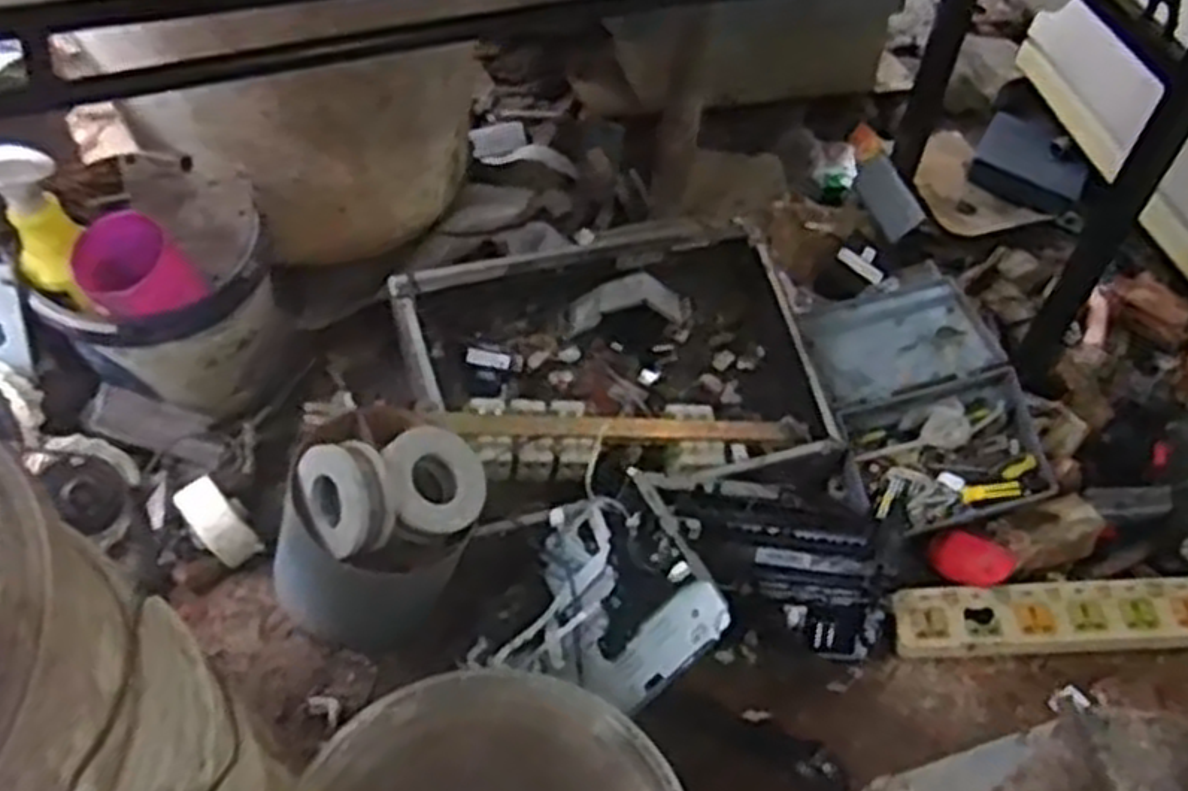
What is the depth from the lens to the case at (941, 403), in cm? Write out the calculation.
Edges: (893, 280), (964, 526)
True size across the line of sight ~ 29.2 cm
Size in pixels = sqrt((964 - 893)**2 + (526 - 280)**2) = 256 px
Focal length ~ 1070 px
Distance = focal length * true size / size in pixels = 1070 * 29.2 / 256 = 122.0 cm
